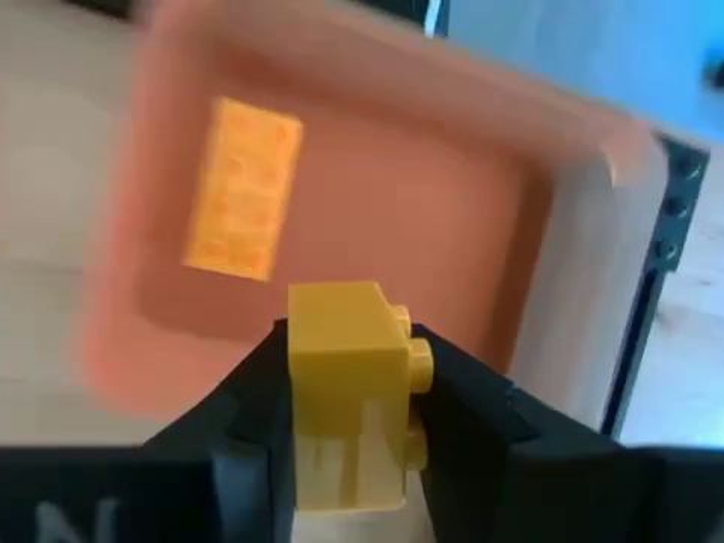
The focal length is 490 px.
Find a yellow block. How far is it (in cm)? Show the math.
Location: (255, 138)
Endpoints: (227, 273), (260, 109)
Size in the image = sqrt((260 - 227)**2 + (273 - 109)**2) = 167 px
Physical size ~ 7.3 cm
Depth = focal length * physical size / size in the image = 490 * 7.3 / 167 = 21.4 cm
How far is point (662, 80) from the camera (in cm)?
27.7
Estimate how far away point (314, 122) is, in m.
0.22
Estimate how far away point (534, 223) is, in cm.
25.9
